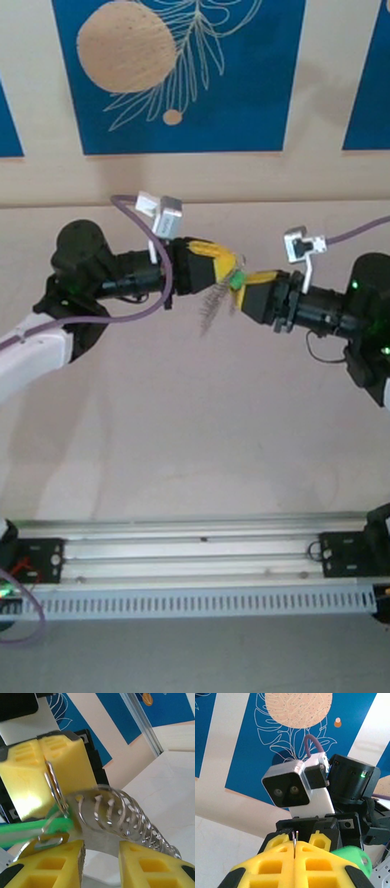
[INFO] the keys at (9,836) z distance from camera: 0.065m
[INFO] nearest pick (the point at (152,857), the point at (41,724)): The point at (152,857)
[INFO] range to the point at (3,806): 0.141m
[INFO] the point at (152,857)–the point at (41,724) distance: 0.133m
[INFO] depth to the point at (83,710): 0.709m
